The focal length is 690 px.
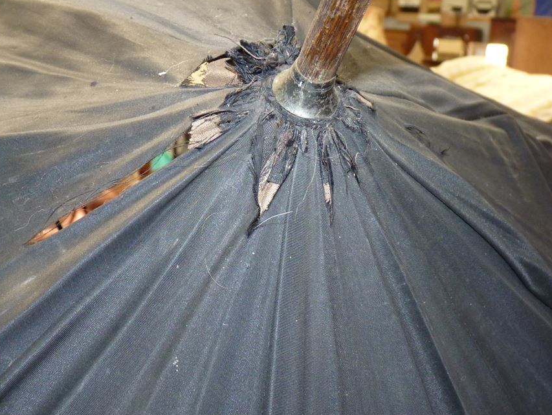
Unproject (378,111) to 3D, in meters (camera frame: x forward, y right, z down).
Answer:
(1.08, 0.16, -0.15)

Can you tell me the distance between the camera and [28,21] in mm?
1321

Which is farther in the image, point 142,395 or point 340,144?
point 340,144

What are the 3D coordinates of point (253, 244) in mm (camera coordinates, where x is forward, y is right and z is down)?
(871, -28, 46)

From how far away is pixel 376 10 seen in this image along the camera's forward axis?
167 inches

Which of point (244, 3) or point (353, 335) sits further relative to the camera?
point (244, 3)

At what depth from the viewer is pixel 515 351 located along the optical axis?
1.00 meters

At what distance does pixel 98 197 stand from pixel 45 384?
303mm

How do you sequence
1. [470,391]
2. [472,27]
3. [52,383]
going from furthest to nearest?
[472,27]
[470,391]
[52,383]

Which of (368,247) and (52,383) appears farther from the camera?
(368,247)

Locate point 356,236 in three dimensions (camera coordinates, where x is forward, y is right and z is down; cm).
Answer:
(92, 10, 4)

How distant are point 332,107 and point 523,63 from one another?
4673 millimetres

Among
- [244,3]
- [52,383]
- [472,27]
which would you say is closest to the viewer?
[52,383]

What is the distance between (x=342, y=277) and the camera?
0.89 meters

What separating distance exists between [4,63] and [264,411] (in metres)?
0.82

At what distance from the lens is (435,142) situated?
119cm

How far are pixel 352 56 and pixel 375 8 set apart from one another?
311cm

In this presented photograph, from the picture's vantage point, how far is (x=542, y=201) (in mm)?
1358

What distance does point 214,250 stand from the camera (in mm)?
859

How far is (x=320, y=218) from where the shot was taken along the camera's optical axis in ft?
2.97

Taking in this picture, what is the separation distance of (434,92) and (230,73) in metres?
0.60

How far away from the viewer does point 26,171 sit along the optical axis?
3.12ft
